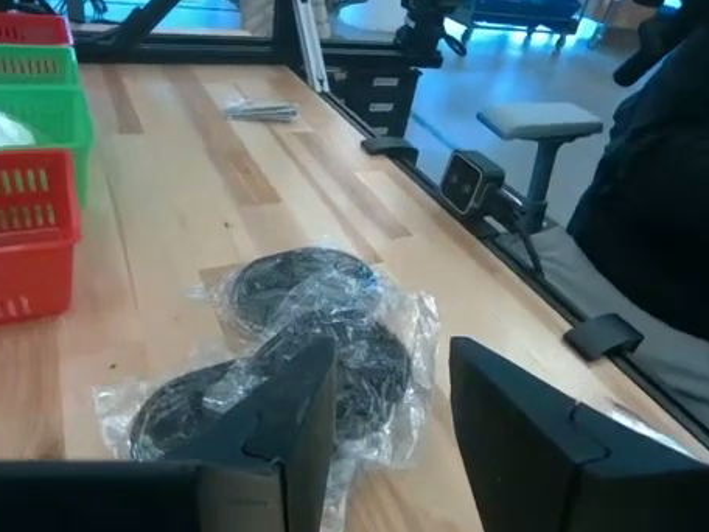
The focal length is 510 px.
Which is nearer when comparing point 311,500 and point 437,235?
point 311,500

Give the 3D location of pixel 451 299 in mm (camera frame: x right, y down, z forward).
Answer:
(70, 24, 364)

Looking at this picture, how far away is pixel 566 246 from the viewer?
0.87 meters

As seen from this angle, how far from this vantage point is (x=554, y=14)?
15.822 ft

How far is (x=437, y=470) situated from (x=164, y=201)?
0.963 feet

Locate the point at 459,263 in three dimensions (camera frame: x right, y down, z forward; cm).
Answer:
(8.3, -0.2, 40.1)

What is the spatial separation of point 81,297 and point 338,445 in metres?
0.19

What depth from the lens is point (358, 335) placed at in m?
0.27

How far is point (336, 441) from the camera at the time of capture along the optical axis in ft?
0.73

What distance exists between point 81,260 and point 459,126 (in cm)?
280.7

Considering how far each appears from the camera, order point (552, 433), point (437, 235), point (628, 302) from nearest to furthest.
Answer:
point (552, 433) < point (437, 235) < point (628, 302)

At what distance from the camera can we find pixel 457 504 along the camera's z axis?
238 mm

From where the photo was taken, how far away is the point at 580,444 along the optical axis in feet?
0.20

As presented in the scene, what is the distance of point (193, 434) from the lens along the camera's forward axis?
0.708 ft

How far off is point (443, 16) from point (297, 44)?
25.9 cm

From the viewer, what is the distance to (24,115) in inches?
15.99

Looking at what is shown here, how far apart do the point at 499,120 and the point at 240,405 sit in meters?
0.89

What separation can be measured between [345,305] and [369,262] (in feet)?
0.32

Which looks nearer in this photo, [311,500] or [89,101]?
[311,500]

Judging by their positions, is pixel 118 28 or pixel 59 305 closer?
pixel 59 305

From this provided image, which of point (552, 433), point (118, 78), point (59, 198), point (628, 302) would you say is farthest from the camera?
point (628, 302)

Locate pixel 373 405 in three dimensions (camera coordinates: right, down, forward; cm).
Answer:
(0.9, 6.6, 23.8)

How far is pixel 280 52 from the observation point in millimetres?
734
